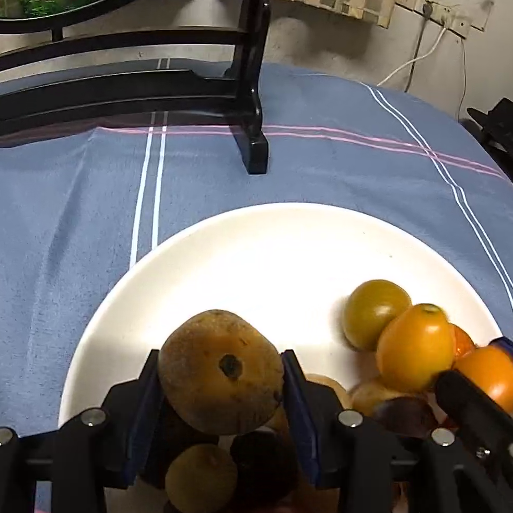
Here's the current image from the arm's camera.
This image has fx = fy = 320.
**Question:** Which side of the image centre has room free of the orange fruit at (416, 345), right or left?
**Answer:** Left

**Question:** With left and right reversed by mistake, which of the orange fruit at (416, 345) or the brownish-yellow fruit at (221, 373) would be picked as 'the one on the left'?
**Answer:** The orange fruit

